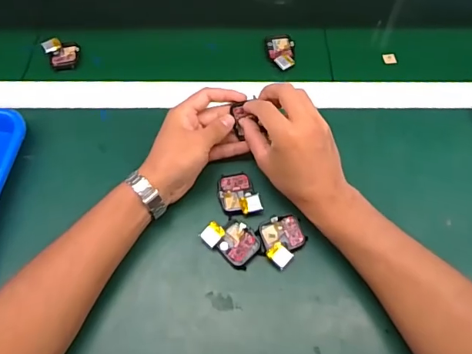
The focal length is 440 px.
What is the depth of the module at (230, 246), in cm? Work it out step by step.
Opposite edges: (210, 222), (253, 256)
True size ≈ 5.7 cm
Size in the image = √((253 − 210)² + (256 − 222)²) = 55 px
Depth = focal length × true size ÷ size in the image = 440 × 5.7 ÷ 55 = 45.6 cm
